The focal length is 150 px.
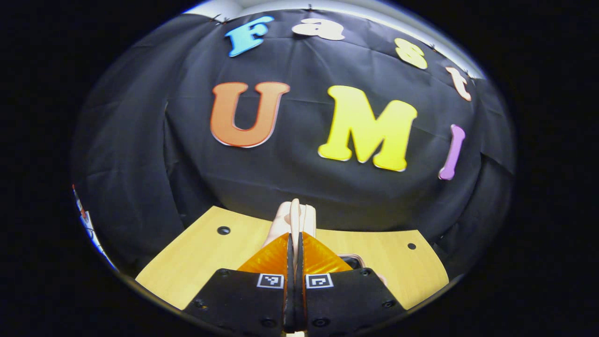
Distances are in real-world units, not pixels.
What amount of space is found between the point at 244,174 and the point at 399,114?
637mm

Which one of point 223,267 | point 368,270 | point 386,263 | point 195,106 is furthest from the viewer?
point 195,106

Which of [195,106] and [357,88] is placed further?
[195,106]

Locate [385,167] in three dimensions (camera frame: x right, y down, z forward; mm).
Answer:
(310, -16, 469)

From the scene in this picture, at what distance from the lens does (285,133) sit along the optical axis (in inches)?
19.46

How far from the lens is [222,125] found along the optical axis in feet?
1.659

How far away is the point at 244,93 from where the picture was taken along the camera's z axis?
0.464m

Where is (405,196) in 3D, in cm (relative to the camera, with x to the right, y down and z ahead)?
(44.0, 11.9, 49.6)

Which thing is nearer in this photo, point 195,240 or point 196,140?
point 195,240

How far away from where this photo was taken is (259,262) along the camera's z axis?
8.1cm

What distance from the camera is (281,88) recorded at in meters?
0.448

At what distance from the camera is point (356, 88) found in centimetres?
40.5

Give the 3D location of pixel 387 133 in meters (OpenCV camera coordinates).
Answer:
(0.305, -0.147, 0.433)

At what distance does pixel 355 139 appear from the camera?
0.460 meters

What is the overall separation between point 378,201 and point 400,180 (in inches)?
5.10

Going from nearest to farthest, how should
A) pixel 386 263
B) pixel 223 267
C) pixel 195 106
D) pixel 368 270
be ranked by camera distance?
1. pixel 368 270
2. pixel 223 267
3. pixel 386 263
4. pixel 195 106

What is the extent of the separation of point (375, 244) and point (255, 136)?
27.04 inches

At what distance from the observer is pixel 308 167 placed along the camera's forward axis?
518mm

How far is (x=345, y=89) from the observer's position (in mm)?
412

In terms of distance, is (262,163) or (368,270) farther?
(262,163)

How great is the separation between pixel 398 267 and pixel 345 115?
2.170ft

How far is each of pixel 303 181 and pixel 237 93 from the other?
457mm

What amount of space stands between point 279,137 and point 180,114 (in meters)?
0.496
